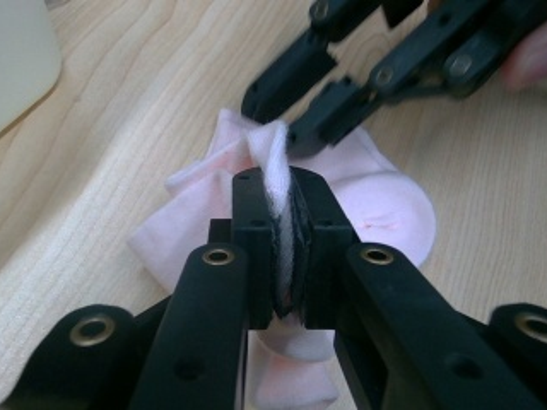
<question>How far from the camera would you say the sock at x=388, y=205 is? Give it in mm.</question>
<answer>160</answer>
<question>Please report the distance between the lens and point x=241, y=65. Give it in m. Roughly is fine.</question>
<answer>0.19</answer>
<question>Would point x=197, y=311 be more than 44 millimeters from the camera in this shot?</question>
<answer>yep</answer>
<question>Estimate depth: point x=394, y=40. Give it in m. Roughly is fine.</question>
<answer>0.22</answer>
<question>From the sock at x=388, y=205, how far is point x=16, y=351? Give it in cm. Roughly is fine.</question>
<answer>15</answer>
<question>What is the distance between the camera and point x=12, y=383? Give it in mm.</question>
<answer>114</answer>
